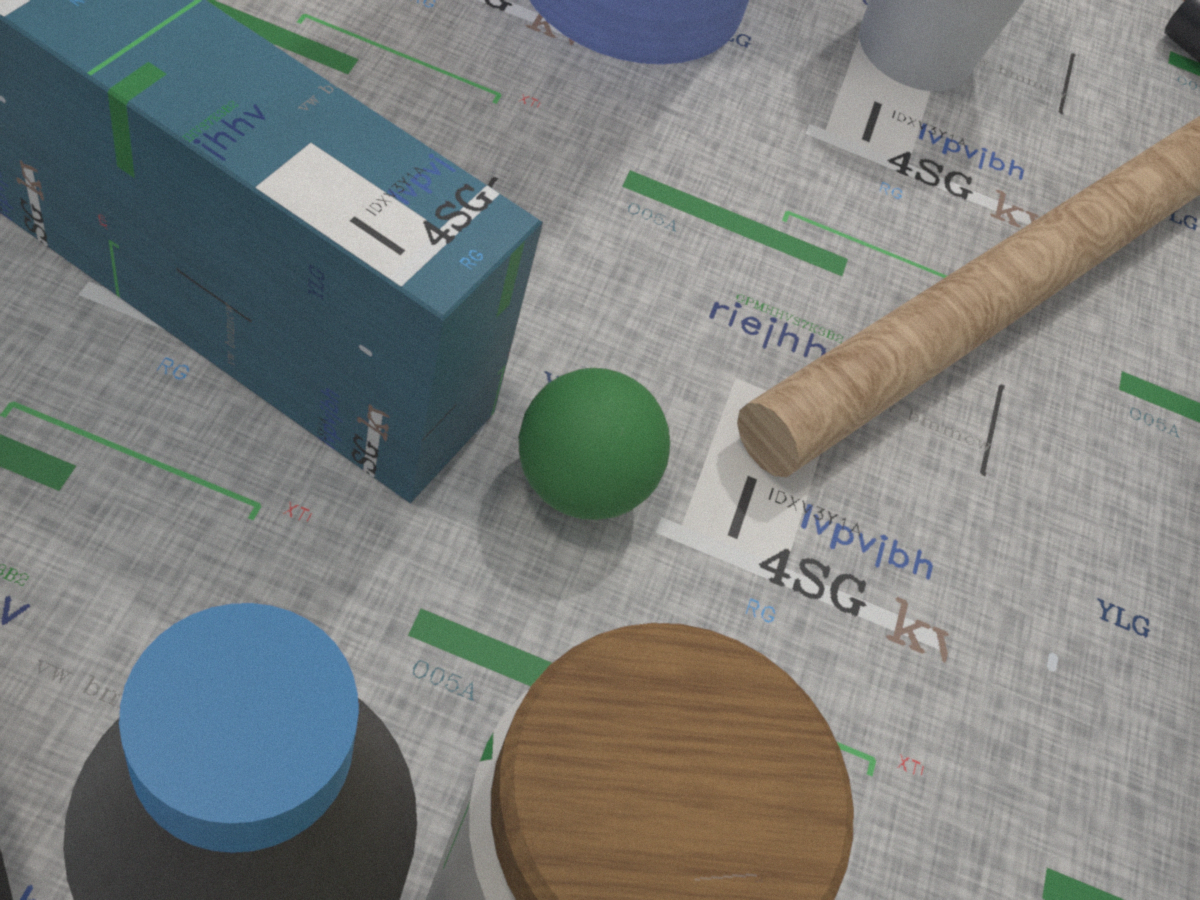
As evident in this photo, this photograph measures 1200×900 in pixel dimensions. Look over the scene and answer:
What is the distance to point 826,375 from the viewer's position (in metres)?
0.406

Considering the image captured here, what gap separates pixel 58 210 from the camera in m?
0.383

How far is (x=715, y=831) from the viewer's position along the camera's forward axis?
0.708 ft

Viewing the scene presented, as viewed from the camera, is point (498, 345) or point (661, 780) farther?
point (498, 345)

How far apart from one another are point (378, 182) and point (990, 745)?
224mm

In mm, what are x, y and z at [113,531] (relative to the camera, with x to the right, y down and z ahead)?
(-128, 21, 362)

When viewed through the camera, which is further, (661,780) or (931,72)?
(931,72)

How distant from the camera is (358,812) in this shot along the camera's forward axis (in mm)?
201

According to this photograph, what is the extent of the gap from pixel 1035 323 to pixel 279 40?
0.275 metres

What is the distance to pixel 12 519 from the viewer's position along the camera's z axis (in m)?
0.358

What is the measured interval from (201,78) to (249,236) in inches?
1.58

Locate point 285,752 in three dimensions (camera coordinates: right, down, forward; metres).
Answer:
(-0.040, 0.039, 0.176)

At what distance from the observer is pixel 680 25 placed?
0.486 meters

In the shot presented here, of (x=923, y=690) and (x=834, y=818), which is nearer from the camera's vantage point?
(x=834, y=818)

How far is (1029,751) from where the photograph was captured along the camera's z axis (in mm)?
383

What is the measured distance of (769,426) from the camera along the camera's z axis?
1.313 feet

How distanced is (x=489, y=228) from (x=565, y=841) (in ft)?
0.541
